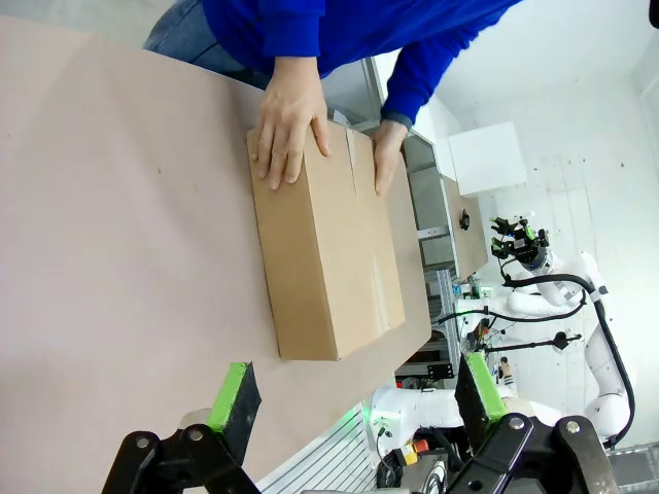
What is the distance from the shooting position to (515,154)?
2.012 m

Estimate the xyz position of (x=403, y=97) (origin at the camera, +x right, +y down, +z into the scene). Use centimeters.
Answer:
(14.4, -30.4, 68.1)

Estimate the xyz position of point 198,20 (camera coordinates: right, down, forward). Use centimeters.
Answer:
(-24.4, -43.3, 57.2)

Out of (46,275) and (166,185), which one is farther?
(166,185)

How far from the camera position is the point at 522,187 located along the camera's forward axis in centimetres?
308.9

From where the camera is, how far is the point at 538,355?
314.7 centimetres

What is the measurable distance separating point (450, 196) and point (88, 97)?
194.8 cm

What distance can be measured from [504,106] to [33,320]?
142.90 inches

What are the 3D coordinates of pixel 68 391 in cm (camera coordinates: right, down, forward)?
(-24.7, 13.2, 27.6)

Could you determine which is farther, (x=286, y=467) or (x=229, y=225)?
(x=286, y=467)

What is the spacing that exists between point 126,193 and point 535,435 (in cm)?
41.4

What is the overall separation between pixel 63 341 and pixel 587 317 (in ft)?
12.232

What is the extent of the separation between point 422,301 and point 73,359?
3.170 ft

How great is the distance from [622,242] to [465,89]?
197.7 cm

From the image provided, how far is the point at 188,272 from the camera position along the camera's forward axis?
1.402 ft

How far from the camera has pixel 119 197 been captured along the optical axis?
0.359 meters

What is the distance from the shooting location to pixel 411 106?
2.238 ft

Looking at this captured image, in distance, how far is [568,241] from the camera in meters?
2.917

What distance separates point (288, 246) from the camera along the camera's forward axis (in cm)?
51.4

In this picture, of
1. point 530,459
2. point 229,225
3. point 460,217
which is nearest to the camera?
point 530,459

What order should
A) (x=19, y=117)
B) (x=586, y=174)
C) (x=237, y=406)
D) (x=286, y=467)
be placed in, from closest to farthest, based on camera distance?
(x=237, y=406) < (x=19, y=117) < (x=286, y=467) < (x=586, y=174)

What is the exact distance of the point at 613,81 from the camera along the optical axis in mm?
2431

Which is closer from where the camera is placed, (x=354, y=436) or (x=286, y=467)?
(x=286, y=467)
